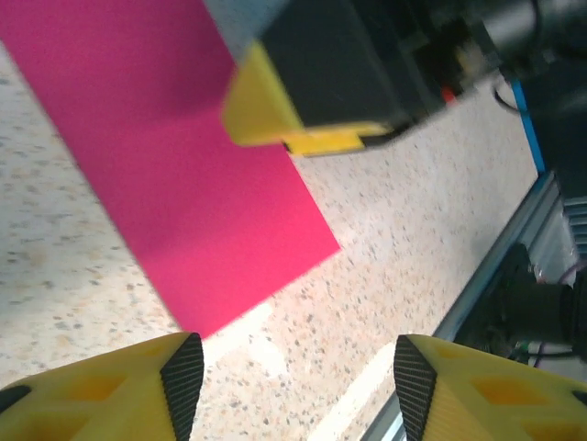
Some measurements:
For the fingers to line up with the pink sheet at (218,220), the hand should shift two inches left.
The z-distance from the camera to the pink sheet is eight inches.
